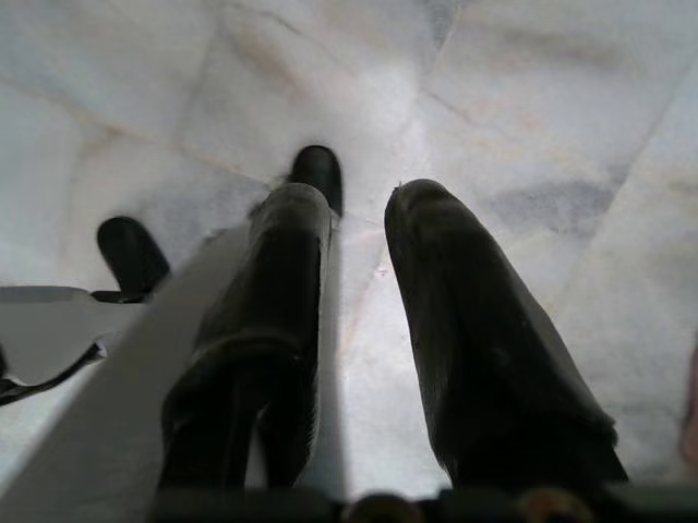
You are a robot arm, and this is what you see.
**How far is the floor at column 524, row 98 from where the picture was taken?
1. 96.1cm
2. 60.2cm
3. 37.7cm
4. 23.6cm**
2

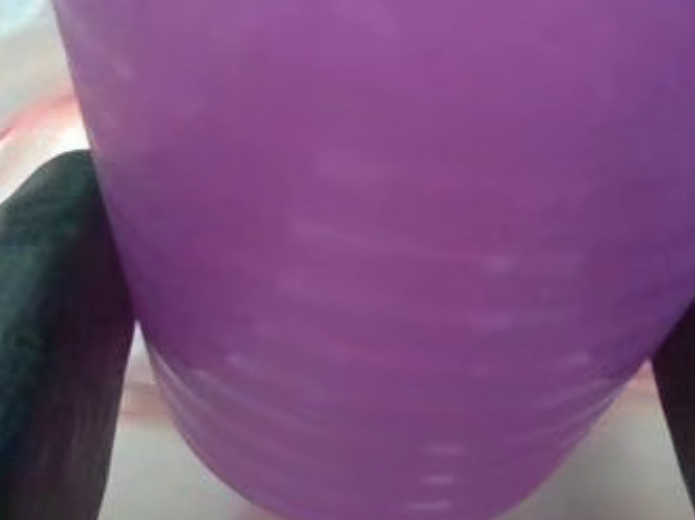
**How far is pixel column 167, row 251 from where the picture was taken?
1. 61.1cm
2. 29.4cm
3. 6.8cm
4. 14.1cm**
3

